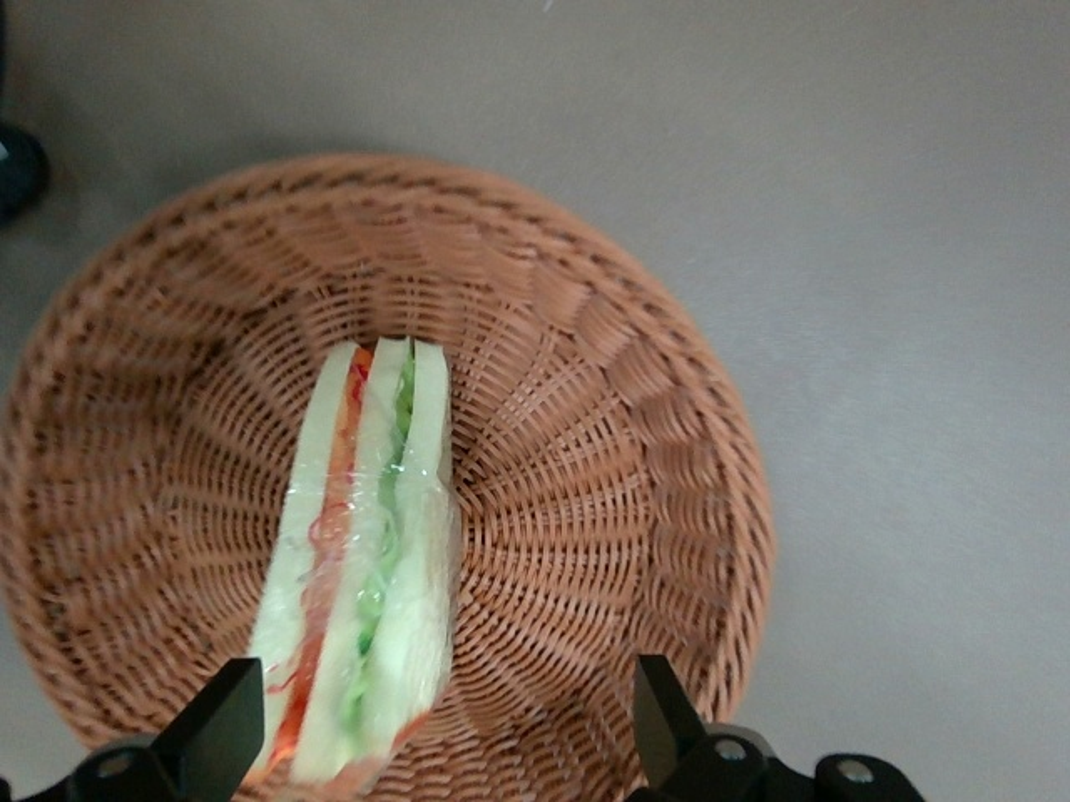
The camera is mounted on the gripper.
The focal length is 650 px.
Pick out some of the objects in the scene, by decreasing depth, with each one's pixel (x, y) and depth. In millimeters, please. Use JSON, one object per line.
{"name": "brown wicker basket", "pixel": [609, 482], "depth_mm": 274}
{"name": "wrapped sandwich", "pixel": [351, 634], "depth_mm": 186}

